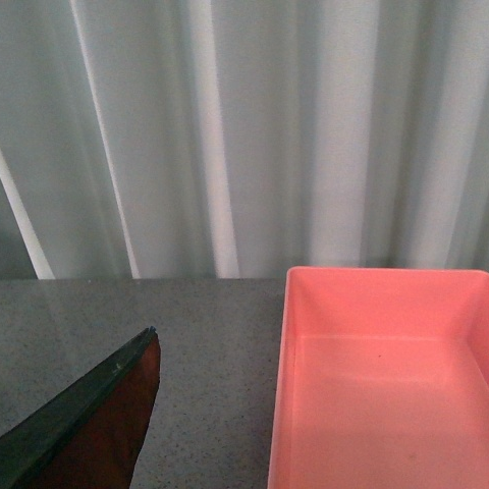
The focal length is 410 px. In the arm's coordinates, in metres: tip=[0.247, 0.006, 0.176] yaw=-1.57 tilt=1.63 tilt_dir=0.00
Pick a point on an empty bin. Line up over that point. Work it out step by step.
Empty bin: pixel (401, 408)
Spot straight below the gripper: below the picture
Offset right in the picture ~ 0.108 m
Offset up in the picture ~ 0.236 m
Picture right, in the arm's axes = (cos(yaw), sin(yaw)) = (cos(-1.57), sin(-1.57)) = (0.001, -1.000)
Picture up, in the arm's axes = (-sin(yaw), cos(yaw)) = (1.000, 0.001)
Move = offset right * picture right + offset up * picture up = 0.108 * (0.001, -1.000) + 0.236 * (1.000, 0.001) = (0.236, -0.108) m
Goal = tip + move = (0.247, 0.006) + (0.236, -0.108) = (0.483, -0.102) m
Length of the move = sqrt(0.236**2 + (-0.108)**2) = 0.260 m
Lined up before moving (within 0.02 m)? 0.260 >= 0.02, so no
